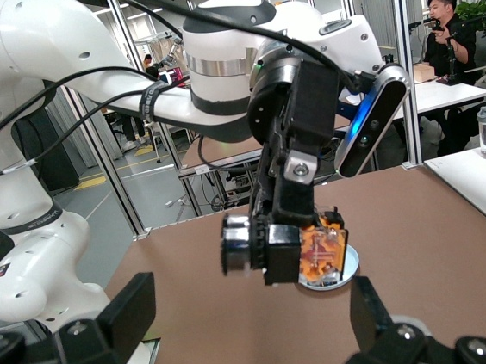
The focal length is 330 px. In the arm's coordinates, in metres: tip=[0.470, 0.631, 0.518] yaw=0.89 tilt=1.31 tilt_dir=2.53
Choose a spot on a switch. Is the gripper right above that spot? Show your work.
Switch: pixel (289, 250)
Where the gripper would land: below the image
Error right in the image ≈ 0.008 m
Error up in the image ≈ 0.087 m
Image right, in the arm's axes = (cos(yaw), sin(yaw)) = (cos(0.89), sin(0.89)) = (0.629, 0.777)
Image up, in the arm's axes = (-sin(yaw), cos(yaw)) = (-0.777, 0.629)
Move = error right · image right + error up · image up = 0.008 · (0.629, 0.777) + 0.087 · (-0.777, 0.629) = (-0.063, 0.061) m
New position = tip + move = (0.470, 0.631) + (-0.063, 0.061) = (0.407, 0.692) m
Distance to move = √((-0.063)² + 0.061²) = 0.088 m
Lined up (within 0.02 m)? 0.088 ≥ 0.02, so no
